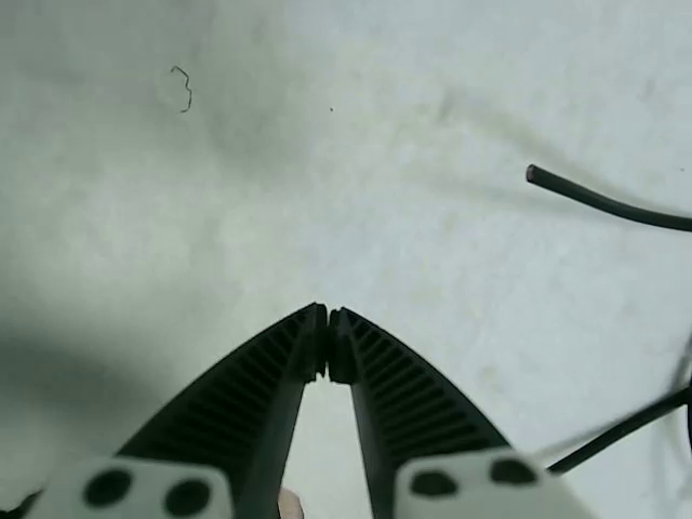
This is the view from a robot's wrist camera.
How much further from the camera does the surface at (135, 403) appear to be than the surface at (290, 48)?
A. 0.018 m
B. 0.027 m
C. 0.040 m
C
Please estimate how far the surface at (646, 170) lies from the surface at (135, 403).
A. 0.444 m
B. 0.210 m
B
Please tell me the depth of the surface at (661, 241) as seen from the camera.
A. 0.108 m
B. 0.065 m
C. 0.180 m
C
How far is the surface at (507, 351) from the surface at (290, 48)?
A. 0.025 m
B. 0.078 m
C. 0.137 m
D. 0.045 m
C
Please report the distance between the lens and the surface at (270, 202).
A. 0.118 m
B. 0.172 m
B
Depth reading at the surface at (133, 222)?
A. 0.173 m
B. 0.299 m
A
